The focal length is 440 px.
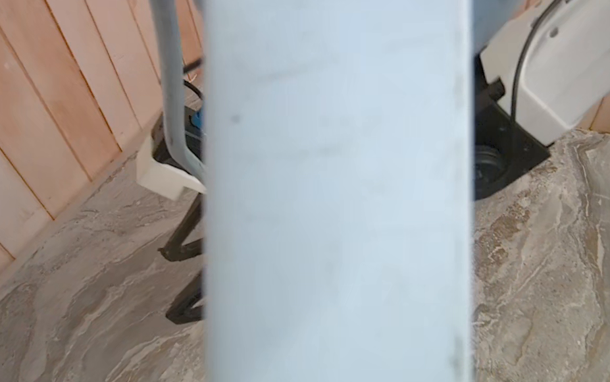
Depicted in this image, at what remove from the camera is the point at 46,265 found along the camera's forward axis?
527mm

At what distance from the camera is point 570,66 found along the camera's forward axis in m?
0.239

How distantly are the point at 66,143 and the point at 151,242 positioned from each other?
0.177 meters

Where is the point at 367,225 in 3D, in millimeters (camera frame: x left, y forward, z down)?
(-7, 51, 4)

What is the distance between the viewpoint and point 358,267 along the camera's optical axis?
0.051 meters

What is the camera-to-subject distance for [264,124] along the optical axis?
0.052m

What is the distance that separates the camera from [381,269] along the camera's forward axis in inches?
2.00

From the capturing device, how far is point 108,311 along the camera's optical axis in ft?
1.563

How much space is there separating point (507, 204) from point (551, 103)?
0.298m

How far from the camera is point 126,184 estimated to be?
602 mm

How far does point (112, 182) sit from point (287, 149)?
61.1 cm

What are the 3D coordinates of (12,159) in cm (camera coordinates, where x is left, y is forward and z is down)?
(33.4, 52.8, -3.5)

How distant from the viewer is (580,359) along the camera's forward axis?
0.395 metres

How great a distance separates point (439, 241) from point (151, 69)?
709mm

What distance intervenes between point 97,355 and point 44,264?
0.474 ft

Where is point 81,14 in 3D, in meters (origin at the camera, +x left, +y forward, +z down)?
(0.278, 0.568, -0.208)

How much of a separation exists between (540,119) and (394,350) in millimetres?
244

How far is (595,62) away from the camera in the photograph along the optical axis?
9.19 inches
